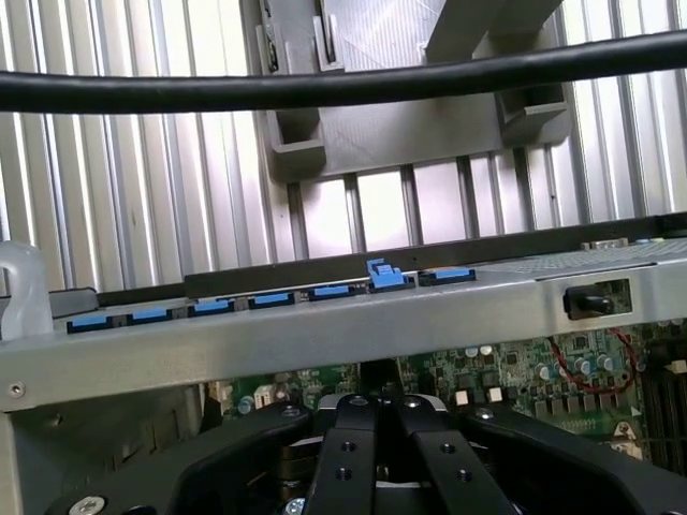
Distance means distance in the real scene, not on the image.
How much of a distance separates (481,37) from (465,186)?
93mm

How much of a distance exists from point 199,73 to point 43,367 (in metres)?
0.23

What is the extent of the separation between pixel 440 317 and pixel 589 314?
4.3 cm

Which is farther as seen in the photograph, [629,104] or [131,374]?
[629,104]

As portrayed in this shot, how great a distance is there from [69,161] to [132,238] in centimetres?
7.0

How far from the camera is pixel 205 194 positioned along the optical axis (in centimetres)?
28.8

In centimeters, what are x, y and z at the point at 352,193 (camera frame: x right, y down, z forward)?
(0.7, -4.7, 29.0)

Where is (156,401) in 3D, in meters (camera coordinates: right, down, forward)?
(-0.094, 0.070, 0.211)

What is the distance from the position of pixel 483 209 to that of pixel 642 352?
13.7cm

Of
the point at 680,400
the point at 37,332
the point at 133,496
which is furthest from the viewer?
the point at 680,400

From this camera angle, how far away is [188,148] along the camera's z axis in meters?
0.29

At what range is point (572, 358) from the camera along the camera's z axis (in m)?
0.27

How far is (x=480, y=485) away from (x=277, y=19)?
297mm

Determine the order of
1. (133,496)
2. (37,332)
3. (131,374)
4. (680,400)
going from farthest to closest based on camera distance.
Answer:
(680,400)
(37,332)
(131,374)
(133,496)

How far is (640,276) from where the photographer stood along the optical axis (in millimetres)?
120

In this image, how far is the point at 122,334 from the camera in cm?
11.8

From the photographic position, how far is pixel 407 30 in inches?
11.21

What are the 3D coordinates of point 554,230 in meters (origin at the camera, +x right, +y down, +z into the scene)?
(0.138, -0.021, 0.274)

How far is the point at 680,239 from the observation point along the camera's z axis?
0.24 meters

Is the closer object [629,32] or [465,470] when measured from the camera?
[465,470]

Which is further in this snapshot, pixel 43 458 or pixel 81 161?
pixel 81 161

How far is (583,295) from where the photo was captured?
0.387 ft

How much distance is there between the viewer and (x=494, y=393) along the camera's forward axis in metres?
0.25
